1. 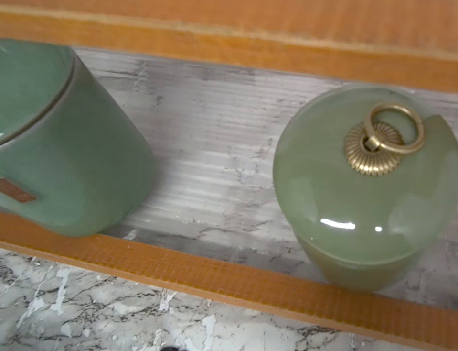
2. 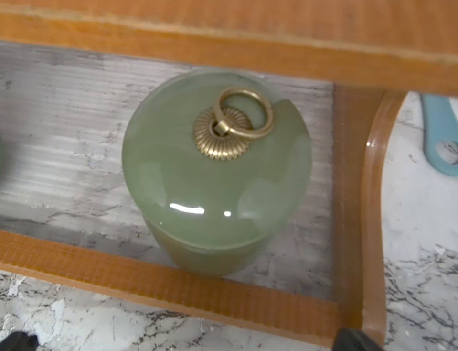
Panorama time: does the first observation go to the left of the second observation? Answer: yes
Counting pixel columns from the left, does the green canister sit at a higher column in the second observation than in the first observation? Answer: no
